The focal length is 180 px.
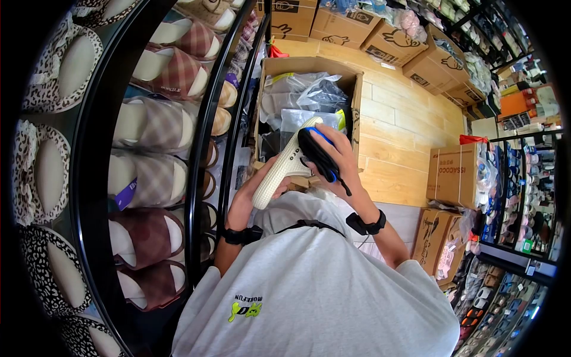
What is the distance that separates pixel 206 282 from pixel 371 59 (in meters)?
2.34

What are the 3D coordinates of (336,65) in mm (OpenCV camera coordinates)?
(209, -532, 714)

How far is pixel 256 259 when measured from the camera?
0.30 m

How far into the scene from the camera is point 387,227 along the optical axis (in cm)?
38.3

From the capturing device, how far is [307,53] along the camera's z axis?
60.93 inches

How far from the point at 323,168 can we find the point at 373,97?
5.680 ft

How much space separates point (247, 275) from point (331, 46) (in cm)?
205.4

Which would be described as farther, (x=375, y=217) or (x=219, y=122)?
(x=219, y=122)

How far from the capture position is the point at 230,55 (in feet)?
1.10

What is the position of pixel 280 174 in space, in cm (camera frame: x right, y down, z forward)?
(-2.2, -1.0, 35.3)

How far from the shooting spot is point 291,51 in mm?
1520

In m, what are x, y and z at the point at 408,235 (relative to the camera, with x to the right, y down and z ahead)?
(1.265, 0.604, 1.612)

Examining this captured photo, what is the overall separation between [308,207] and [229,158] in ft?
1.00

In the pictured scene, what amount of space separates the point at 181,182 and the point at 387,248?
19.46 inches

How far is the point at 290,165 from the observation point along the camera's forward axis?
35.6cm

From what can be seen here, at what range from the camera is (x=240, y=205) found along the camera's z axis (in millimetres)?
405

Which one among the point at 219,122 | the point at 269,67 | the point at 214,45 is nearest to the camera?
the point at 214,45

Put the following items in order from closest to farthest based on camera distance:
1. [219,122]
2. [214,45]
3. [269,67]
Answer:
[214,45], [219,122], [269,67]

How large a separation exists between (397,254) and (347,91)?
77.0cm

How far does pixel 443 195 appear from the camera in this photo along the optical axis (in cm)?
142.3

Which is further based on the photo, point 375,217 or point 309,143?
point 375,217

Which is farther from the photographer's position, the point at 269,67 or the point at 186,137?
the point at 269,67

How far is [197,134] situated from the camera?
31.9cm
